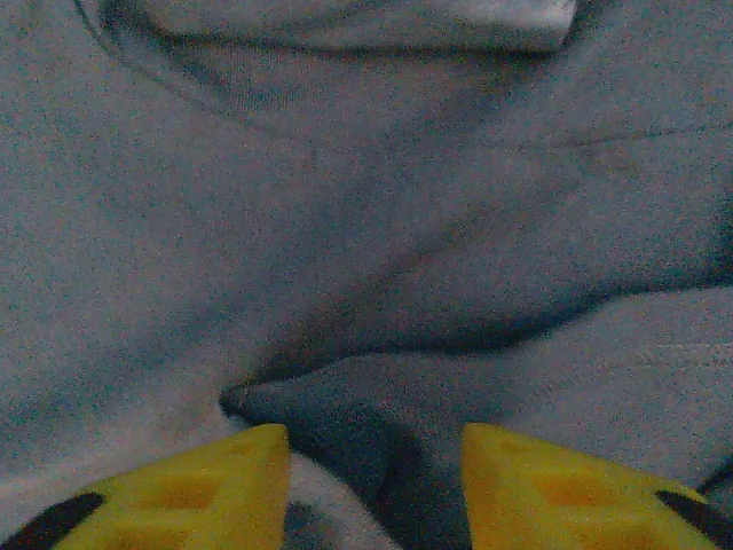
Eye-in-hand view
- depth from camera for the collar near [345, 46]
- 0.114 m
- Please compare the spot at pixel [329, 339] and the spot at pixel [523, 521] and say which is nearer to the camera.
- The spot at pixel [523, 521]
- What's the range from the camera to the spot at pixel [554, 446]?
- 0.078 m
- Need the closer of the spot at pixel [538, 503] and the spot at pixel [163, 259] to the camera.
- The spot at pixel [538, 503]
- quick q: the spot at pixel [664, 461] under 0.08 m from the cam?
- No
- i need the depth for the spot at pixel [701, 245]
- 0.125 m
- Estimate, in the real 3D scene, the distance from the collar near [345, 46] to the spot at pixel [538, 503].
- 0.109 m
